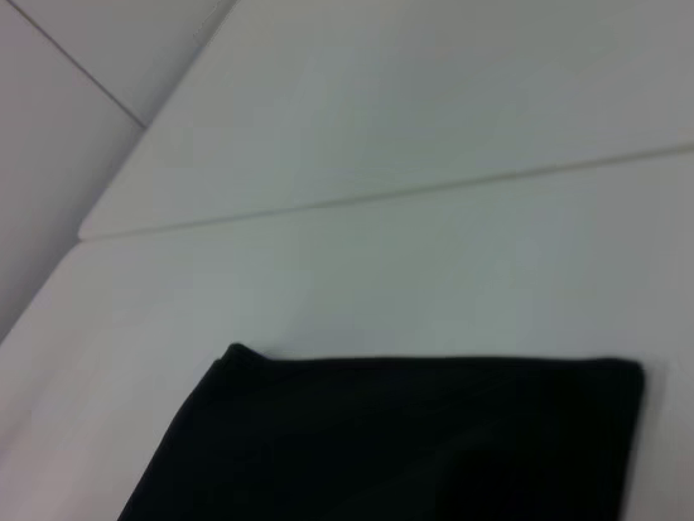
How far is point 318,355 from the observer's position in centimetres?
45.4

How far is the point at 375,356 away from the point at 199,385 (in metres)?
0.144

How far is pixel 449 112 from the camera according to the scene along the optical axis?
21.05 inches

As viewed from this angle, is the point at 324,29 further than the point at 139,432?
Yes

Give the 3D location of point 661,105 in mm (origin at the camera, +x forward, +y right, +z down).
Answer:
(408, 167, -83)

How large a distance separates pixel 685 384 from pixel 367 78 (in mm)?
421

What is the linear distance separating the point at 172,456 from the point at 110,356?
175mm

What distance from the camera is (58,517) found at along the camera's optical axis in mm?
522

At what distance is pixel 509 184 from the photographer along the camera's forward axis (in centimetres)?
44.6

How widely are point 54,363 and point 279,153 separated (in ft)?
0.892

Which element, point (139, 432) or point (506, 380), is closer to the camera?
point (506, 380)

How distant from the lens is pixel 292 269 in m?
0.535

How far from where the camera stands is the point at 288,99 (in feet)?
2.395

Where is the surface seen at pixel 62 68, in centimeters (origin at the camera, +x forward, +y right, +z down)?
(89.0, -32.4, -21.9)

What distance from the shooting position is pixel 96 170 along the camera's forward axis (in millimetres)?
921

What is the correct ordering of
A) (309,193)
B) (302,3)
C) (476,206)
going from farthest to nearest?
(302,3), (309,193), (476,206)

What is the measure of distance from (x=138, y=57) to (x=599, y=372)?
786 mm

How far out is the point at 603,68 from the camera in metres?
0.459

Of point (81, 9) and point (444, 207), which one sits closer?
point (444, 207)

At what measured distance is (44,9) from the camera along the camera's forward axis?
2.862 feet

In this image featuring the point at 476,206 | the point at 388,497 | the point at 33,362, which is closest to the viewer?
the point at 388,497

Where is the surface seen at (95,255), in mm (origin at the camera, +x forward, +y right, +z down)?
(787, -256, -5)

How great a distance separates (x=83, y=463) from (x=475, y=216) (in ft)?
1.069
